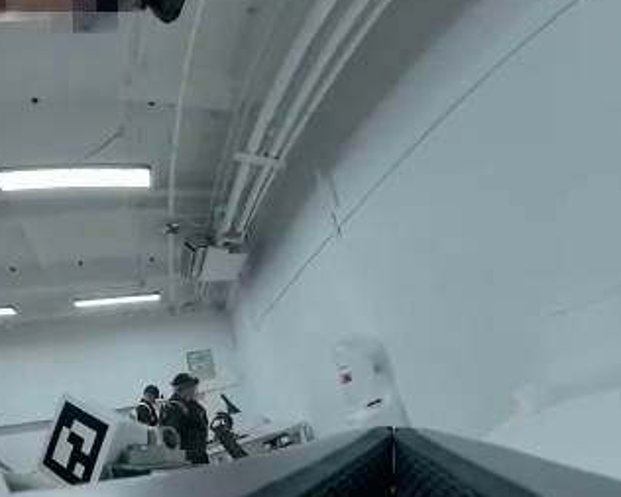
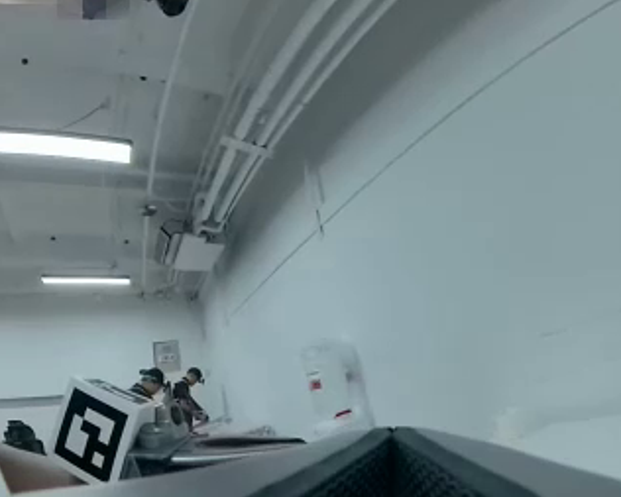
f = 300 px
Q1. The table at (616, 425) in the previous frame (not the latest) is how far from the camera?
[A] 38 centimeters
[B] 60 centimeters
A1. A

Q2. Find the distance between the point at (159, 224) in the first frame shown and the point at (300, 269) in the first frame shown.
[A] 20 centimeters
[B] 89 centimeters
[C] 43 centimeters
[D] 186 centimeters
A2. D

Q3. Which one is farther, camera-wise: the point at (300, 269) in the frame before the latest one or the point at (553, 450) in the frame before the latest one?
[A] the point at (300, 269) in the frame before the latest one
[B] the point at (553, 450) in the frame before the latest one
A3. A

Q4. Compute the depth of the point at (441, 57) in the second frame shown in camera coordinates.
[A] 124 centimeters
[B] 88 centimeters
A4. A

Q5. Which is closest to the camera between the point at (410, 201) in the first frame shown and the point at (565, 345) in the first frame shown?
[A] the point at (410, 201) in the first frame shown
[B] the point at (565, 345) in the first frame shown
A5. B

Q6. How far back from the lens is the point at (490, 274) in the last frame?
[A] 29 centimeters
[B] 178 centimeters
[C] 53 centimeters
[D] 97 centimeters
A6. D

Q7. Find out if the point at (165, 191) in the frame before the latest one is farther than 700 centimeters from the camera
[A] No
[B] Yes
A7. A

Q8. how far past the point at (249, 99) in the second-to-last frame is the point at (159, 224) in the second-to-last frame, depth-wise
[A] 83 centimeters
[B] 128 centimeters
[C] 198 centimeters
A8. B

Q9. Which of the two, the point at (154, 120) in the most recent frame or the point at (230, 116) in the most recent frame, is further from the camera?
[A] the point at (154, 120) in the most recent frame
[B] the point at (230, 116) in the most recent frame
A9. A

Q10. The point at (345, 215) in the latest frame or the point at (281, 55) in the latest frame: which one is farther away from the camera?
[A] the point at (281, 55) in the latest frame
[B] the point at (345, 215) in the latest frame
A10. B

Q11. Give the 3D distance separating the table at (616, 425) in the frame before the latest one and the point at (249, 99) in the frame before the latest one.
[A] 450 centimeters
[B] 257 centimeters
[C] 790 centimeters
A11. B

